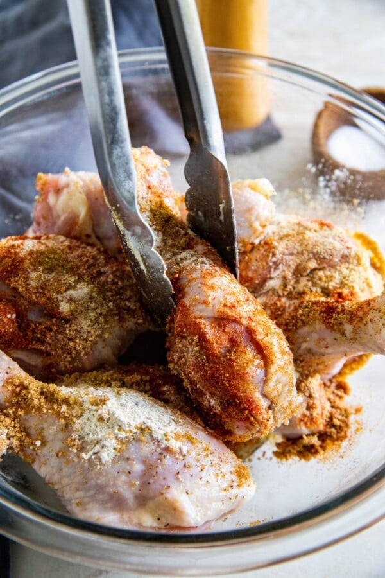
depth at the raw chicken drumstick @ (206, 314): 0.36m
Distance (the raw chicken drumstick @ (206, 314), the spot at pixel (378, 240)): 0.15m
the spot at pixel (311, 358) range from camera: 0.40m
